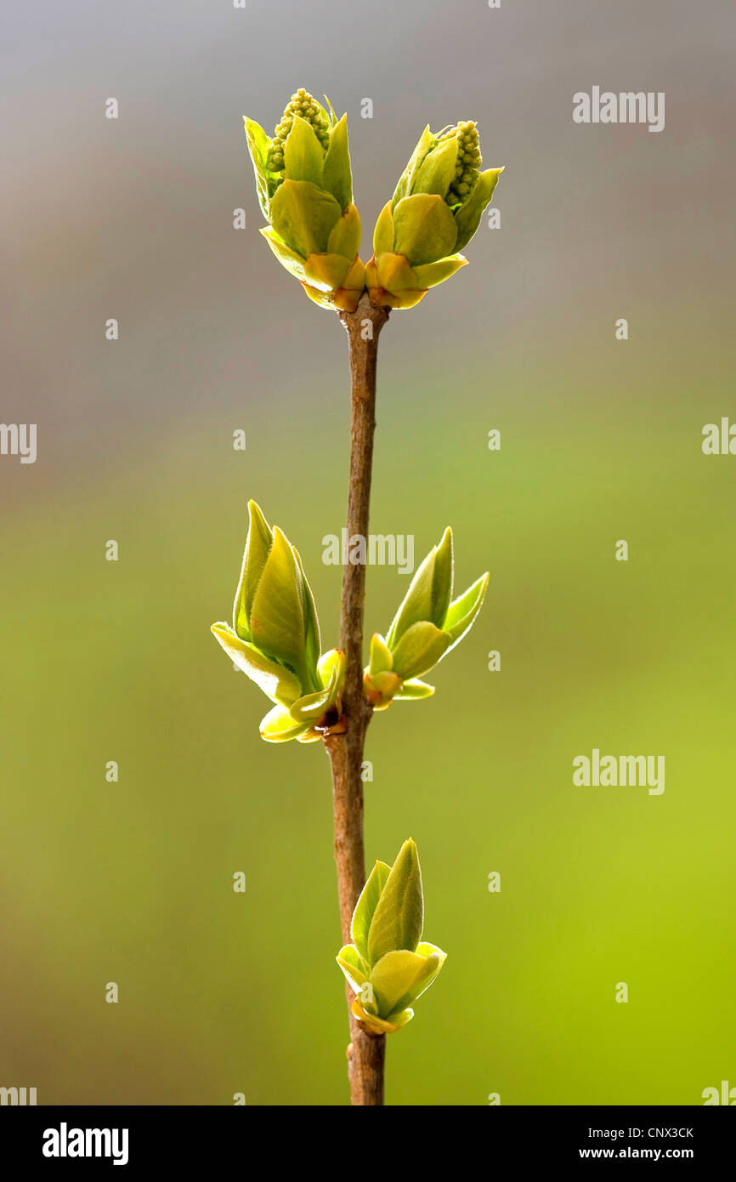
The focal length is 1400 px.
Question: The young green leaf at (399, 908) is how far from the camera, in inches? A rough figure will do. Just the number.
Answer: 6

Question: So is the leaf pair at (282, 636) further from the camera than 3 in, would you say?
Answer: Yes.

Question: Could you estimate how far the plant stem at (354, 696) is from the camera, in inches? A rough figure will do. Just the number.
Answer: 7

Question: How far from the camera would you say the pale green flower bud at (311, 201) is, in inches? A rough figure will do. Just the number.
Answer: 6

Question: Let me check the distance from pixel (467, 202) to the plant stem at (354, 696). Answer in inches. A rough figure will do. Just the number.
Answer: 2

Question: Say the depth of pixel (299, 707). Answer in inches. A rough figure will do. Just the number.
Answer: 6

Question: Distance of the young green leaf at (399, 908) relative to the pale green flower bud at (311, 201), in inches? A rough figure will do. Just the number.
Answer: 3

